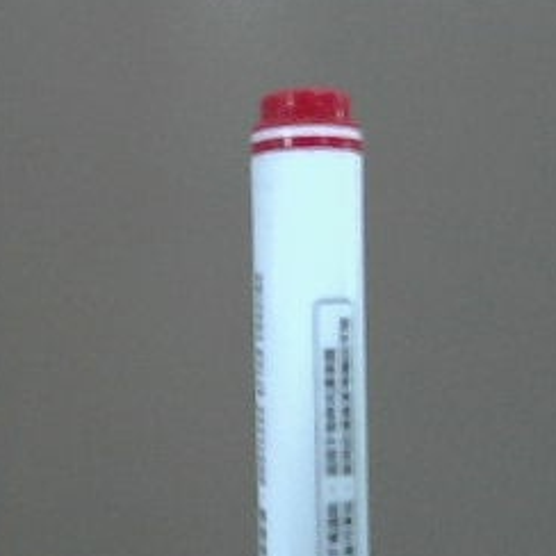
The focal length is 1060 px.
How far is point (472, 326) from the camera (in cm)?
32.8
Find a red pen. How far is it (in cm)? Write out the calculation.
Position in the image: (311, 461)
Endpoints: (259, 459), (368, 457)
Size in pixels = sqrt((368 - 259)^2 + (459 - 457)^2) = 109 px
Actual size ≈ 1.4 cm
Depth = focal length * actual size / size in pixels = 1060 * 1.4 / 109 = 13.6 cm
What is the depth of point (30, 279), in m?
0.323
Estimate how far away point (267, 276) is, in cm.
13.4
